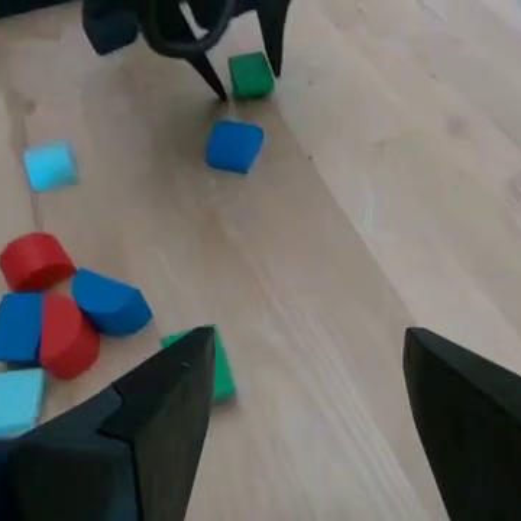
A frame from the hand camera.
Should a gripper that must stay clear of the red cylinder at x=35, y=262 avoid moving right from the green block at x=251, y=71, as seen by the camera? no
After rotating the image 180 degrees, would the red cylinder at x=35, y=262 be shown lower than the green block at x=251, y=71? no
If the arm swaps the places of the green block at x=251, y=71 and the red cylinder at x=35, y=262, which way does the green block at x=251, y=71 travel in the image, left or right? left
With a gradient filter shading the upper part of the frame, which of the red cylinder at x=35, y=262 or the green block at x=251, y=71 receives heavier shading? the green block
